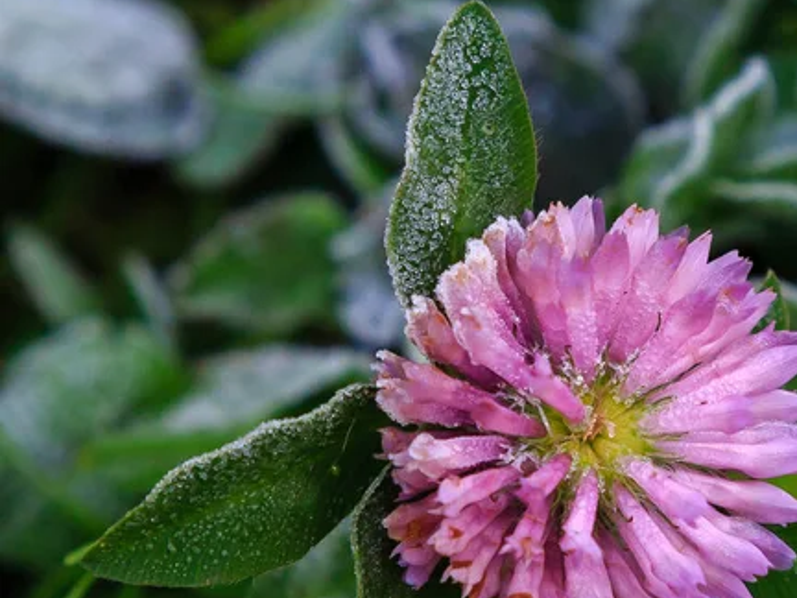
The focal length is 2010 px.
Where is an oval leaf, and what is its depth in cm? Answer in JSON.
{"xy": [462, 152], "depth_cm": 12.8}
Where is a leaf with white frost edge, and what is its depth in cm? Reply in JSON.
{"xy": [246, 499], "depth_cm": 12.5}
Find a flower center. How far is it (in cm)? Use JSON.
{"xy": [596, 432], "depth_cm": 12.5}
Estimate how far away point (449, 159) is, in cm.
12.7
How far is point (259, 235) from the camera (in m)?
0.19
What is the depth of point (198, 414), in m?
0.18
